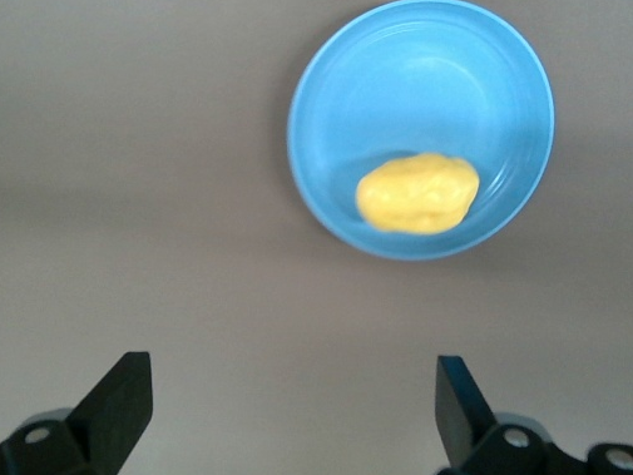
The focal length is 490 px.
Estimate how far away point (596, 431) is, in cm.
47.4
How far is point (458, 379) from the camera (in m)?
0.130
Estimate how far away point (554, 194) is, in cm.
40.1
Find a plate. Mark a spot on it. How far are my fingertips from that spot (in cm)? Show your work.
Where the fingertips would meet: at (298, 365), depth ≈ 16.4 cm
Plate: at (423, 74), depth ≈ 36.4 cm
Ahead = object depth − fingertip depth = 36.4 − 16.4 = 20.0 cm
Right of the fingertips ≈ 8.0 cm
Down from the fingertips ≈ -14.6 cm
Distance = √(ahead² + right² + down²) = √(20.0² + 8.0² + (-14.6)²) = 26.0 cm
